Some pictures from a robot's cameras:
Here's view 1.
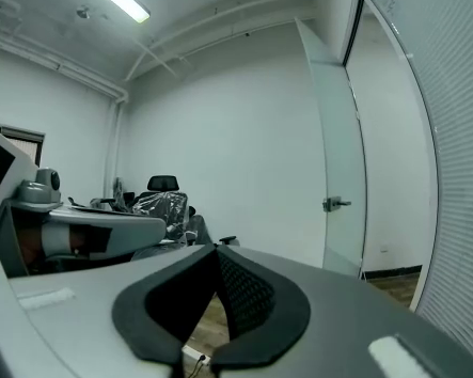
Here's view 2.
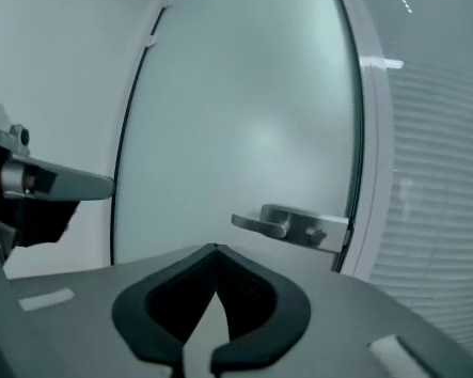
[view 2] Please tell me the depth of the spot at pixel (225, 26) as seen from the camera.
About 0.38 meters.
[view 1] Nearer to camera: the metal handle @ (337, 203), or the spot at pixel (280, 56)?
The metal handle @ (337, 203).
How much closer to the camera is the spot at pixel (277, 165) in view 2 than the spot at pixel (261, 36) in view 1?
1.40 meters.
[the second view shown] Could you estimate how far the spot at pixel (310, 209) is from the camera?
About 0.32 meters.
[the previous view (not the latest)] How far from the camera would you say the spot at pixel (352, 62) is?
About 1.05 meters.
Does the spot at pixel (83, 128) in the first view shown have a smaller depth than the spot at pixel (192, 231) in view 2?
No.
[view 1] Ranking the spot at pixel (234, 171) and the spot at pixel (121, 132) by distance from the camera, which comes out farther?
The spot at pixel (121, 132).
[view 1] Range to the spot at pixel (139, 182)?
About 2.27 meters.
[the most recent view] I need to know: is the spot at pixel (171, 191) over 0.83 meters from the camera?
No.
